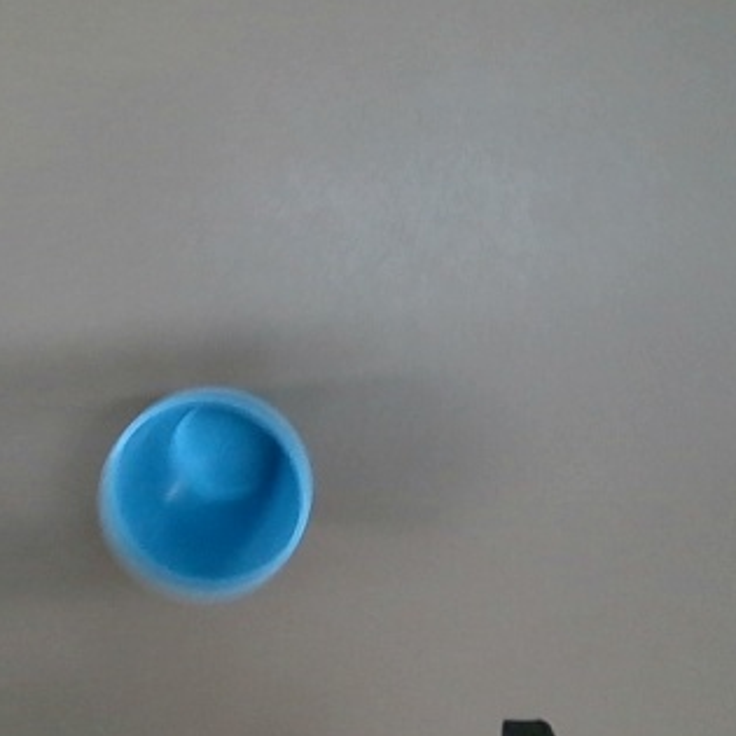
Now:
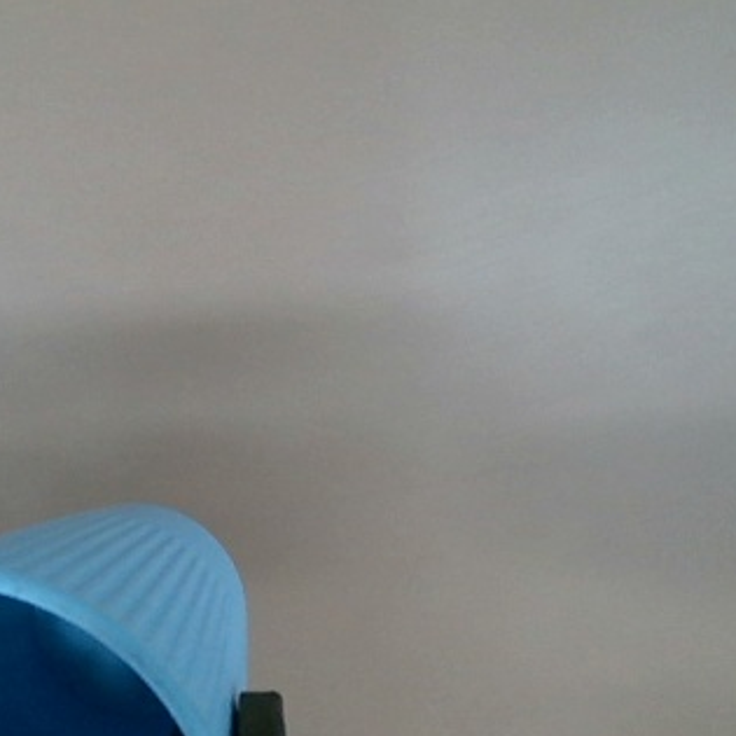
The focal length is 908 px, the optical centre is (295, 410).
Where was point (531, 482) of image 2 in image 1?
out of view
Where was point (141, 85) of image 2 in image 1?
out of view
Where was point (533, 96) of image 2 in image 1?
out of view
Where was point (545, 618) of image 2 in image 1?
[0, 484]
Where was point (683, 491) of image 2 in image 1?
[100, 369]
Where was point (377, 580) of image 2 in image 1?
out of view
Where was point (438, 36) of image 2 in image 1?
out of view
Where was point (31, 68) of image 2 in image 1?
out of view
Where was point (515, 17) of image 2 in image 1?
out of view
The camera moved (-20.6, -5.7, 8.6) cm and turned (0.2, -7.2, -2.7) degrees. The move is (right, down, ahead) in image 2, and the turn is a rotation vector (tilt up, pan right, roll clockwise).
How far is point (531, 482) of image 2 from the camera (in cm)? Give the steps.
Same point in image 1: out of view, so can't triangulate
Depth: about 39.4 cm
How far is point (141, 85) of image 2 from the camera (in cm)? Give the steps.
Same point in image 1: out of view, so can't triangulate
Depth: about 39.1 cm
